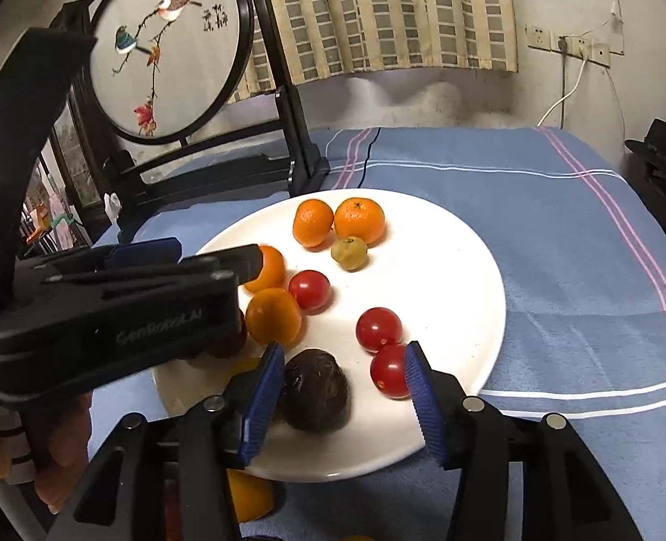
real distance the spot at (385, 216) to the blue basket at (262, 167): Not in this picture.
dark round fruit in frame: Yes.
